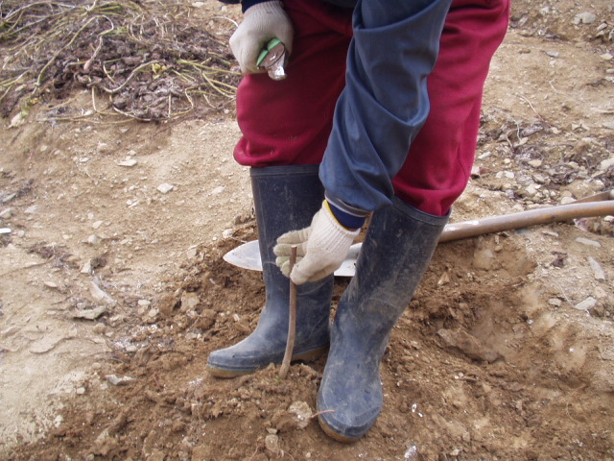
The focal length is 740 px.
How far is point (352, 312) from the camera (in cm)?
132.8
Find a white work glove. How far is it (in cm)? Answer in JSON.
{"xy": [315, 248], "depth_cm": 112.9}
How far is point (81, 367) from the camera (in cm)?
144.3
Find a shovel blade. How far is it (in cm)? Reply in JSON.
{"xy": [255, 263], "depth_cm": 162.8}
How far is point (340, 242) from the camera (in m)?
1.122
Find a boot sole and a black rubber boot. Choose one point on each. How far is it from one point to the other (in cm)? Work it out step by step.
Boot sole: at (247, 372), depth ≈ 137.4 cm
Black rubber boot: at (373, 317), depth ≈ 129.6 cm
Difference in the image plane ≈ 25.3 cm
Depth difference = 137.4 - 129.6 = 7.8 cm
Straight-line distance = √(difference in the image plane² + depth difference²) = √(25.3² + 7.8²) = 26.5 cm
